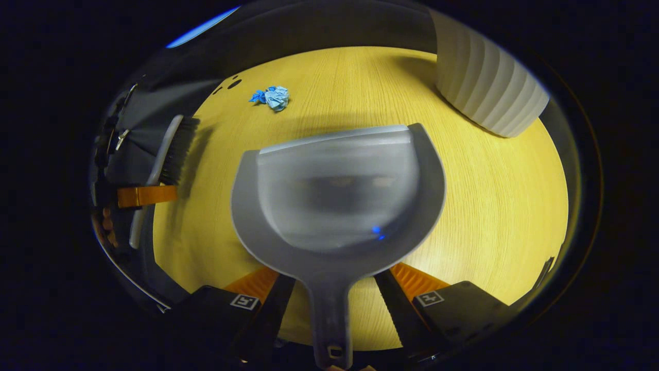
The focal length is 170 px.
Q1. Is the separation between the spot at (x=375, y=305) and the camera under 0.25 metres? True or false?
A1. true

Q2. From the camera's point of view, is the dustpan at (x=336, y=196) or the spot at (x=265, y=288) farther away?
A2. the dustpan at (x=336, y=196)

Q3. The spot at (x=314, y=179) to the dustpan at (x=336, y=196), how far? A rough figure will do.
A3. 0.03 metres

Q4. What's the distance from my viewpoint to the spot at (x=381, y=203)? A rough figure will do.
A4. 0.14 metres

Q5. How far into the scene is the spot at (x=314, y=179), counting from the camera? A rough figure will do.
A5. 0.16 metres

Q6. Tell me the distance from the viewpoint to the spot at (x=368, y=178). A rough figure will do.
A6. 0.15 metres

